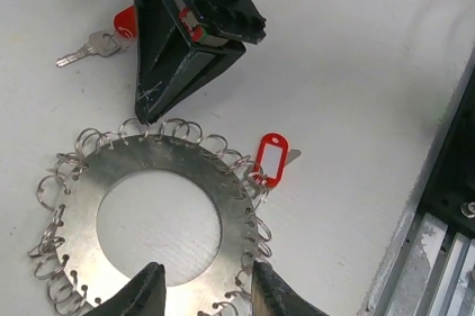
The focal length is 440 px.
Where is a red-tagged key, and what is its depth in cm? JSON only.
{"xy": [272, 151], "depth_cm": 34.8}
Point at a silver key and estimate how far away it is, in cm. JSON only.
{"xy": [102, 44], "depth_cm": 35.1}
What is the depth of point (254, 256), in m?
0.31
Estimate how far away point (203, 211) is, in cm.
31.8
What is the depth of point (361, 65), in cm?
40.1
